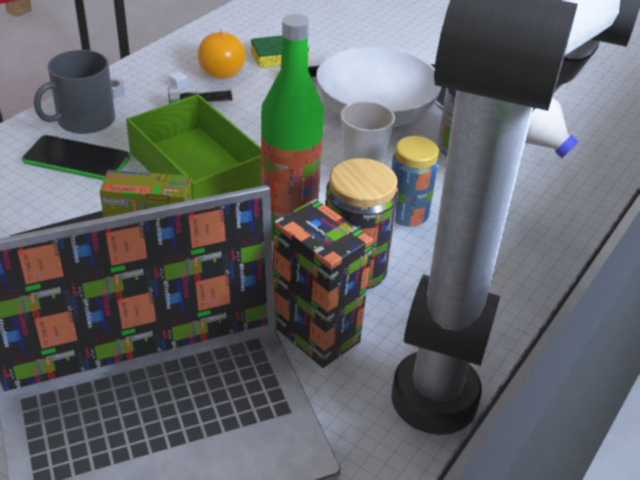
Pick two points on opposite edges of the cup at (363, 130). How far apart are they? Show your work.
Physical size ~ 6.6 cm
Opposite edges: (342, 130), (390, 132)
Apparent size = sqrt((390 - 342)**2 + (132 - 130)**2) = 48 px
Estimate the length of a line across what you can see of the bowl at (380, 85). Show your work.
Physical size ~ 19.5 cm
Opposite edges: (317, 72), (437, 97)
Apparent size = sqrt((437 - 317)**2 + (97 - 72)**2) = 123 px
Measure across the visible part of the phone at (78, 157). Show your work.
Physical size ~ 14.5 cm
Opposite edges: (30, 148), (123, 167)
Apparent size = sqrt((123 - 30)**2 + (167 - 148)**2) = 95 px
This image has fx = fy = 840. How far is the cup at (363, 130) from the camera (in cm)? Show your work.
Depth = focal length * physical size / apparent size = 840 * 6.6 / 48 = 115.5 cm
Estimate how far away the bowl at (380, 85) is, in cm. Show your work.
Depth = focal length * physical size / apparent size = 840 * 19.5 / 123 = 133.2 cm
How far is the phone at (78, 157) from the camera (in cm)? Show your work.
Depth = focal length * physical size / apparent size = 840 * 14.5 / 95 = 128.2 cm
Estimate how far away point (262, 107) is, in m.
1.01
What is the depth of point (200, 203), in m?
0.85
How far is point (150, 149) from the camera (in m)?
1.17
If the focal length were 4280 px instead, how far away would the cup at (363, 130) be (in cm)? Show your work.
Depth = focal length * physical size / apparent size = 4280 * 6.6 / 48 = 588.5 cm
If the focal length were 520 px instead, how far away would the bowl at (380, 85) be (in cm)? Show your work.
Depth = focal length * physical size / apparent size = 520 * 19.5 / 123 = 82.4 cm
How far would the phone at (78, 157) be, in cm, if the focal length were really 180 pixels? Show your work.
Depth = focal length * physical size / apparent size = 180 * 14.5 / 95 = 27.5 cm
